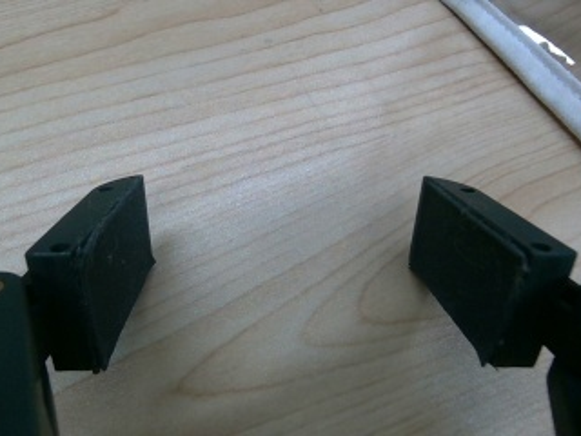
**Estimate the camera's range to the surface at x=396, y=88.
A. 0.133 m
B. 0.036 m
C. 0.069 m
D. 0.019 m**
A

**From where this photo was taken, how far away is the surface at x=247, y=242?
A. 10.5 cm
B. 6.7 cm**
A

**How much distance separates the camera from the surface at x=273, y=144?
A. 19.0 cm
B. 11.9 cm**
B

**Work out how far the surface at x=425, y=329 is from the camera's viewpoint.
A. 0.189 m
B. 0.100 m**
B

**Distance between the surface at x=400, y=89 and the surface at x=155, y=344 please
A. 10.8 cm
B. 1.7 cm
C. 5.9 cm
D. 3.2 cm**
A

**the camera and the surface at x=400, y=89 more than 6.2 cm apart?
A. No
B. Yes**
B

